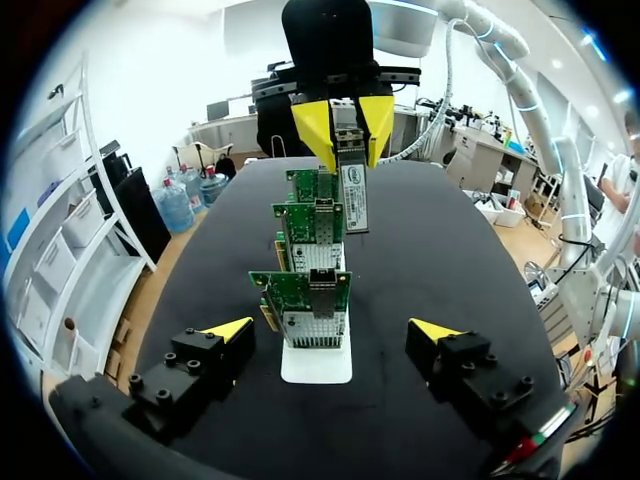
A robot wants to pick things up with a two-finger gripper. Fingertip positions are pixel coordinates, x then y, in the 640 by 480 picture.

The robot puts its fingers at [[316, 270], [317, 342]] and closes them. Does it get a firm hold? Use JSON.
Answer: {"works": true}

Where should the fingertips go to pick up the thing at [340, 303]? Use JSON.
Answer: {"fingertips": [[247, 304], [358, 291]]}

